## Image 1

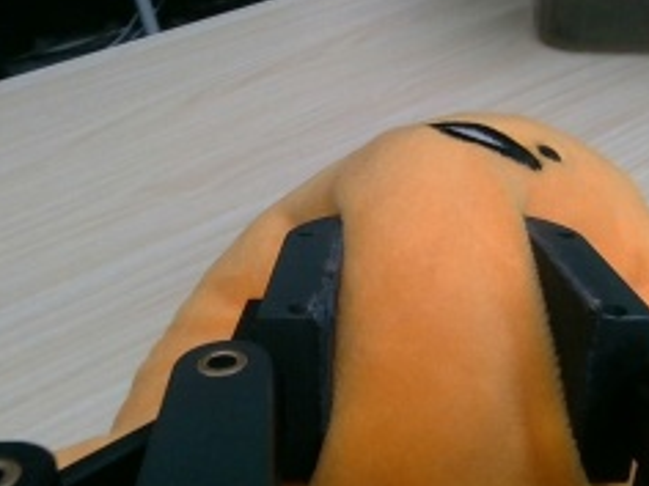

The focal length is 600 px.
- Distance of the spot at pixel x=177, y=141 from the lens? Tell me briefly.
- Close to 12.7 inches.
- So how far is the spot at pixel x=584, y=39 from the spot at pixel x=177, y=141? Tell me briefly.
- 9.4 inches
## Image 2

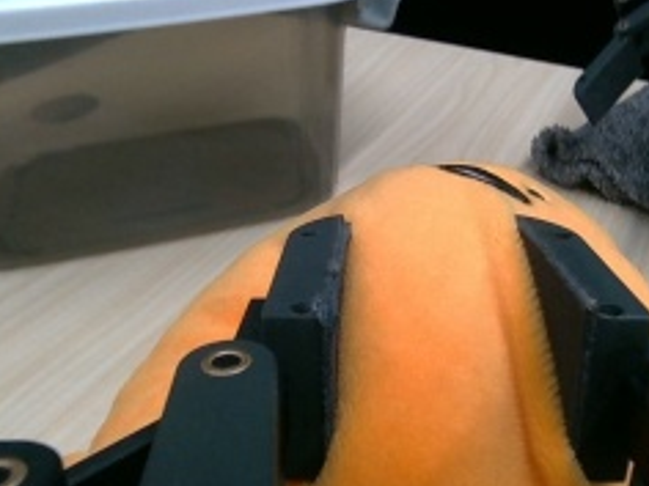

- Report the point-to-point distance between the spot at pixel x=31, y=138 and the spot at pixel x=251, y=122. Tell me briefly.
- Close to 3.8 inches.
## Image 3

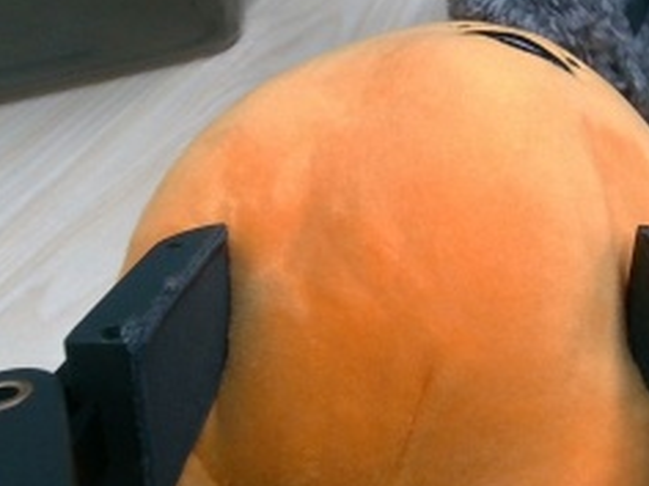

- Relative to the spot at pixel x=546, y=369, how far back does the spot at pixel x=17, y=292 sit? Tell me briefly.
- About 4.8 inches.
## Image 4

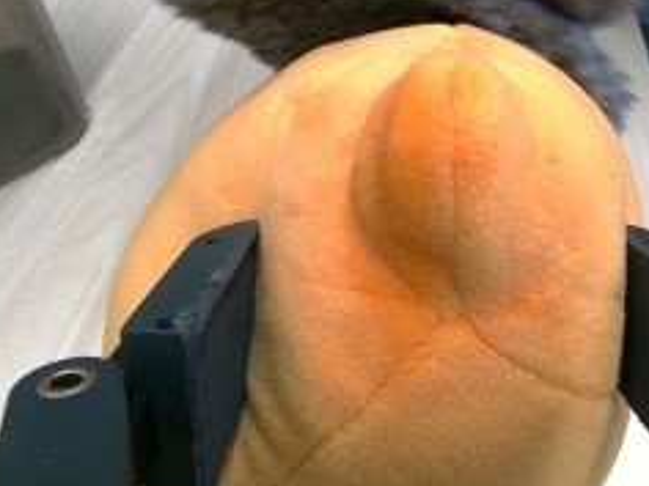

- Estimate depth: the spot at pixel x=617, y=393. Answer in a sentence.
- The depth is 3.4 inches.
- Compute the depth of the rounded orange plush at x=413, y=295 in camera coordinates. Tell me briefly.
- Somewhere near 3.3 inches.
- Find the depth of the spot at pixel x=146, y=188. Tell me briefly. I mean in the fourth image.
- Around 10.5 inches.
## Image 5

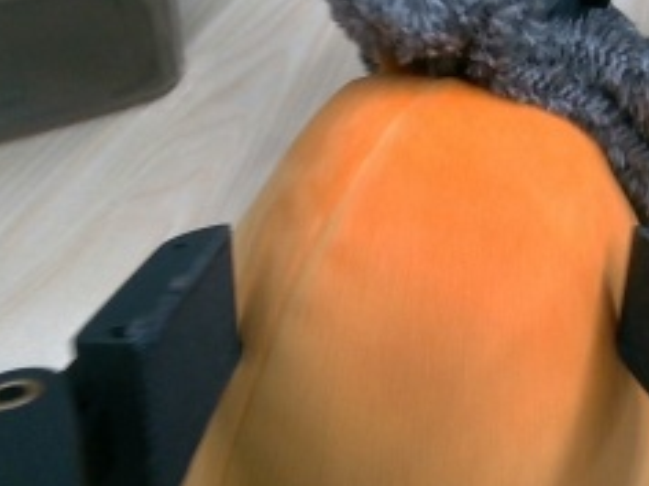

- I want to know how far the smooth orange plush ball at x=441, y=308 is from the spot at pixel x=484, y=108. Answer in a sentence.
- That's roughly 1.7 inches.
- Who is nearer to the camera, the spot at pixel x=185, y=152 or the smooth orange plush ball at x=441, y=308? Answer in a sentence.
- The smooth orange plush ball at x=441, y=308 is in front.
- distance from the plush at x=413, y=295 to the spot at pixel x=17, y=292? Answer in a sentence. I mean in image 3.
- That's roughly 6.4 inches.
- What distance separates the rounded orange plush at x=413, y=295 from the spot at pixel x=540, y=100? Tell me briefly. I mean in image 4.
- 1.3 inches or so.
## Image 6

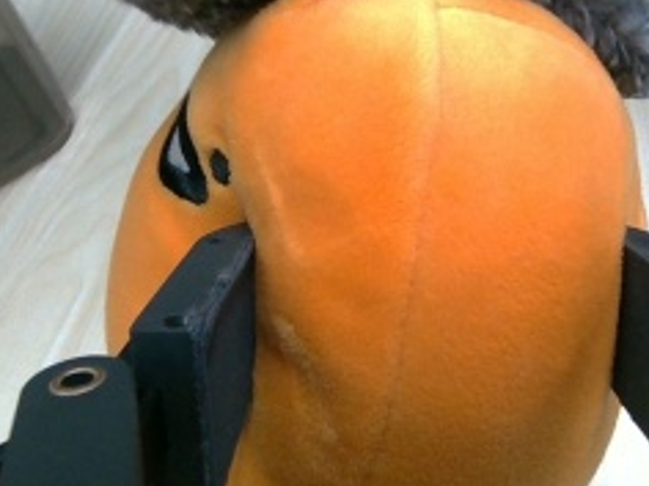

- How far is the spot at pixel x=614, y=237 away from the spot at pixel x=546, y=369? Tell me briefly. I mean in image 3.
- Just about 1.0 inches.
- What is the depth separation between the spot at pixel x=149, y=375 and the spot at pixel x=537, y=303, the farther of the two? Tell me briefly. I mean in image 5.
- Roughly 1.3 inches.
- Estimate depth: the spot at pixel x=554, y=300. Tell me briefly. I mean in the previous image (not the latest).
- Looks like 4.0 inches.
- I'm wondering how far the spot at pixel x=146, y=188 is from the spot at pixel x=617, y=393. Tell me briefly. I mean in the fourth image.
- About 8.7 inches.
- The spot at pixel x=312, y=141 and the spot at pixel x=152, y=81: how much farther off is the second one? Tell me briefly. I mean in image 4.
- 8.9 inches.
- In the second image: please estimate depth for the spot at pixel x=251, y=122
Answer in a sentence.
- Its depth is about 11.4 inches.
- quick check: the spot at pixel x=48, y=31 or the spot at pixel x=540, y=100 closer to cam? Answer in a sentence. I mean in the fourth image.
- That would be the spot at pixel x=540, y=100.
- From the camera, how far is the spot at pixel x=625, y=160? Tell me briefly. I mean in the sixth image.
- About 3.2 inches.
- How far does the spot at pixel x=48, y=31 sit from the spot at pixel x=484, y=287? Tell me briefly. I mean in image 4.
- 9.7 inches or so.
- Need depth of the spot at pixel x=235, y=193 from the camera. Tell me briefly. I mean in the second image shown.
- About 12.4 inches from the camera.
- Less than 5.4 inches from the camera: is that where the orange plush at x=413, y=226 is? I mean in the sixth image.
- yes
